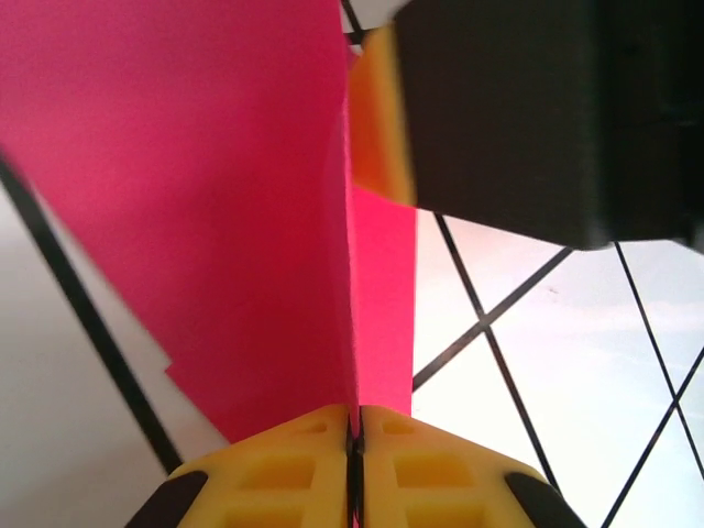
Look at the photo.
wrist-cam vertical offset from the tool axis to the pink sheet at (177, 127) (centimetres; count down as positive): -5.7
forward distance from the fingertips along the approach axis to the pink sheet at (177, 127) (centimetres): 3.4
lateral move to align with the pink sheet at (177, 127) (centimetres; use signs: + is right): -4.1
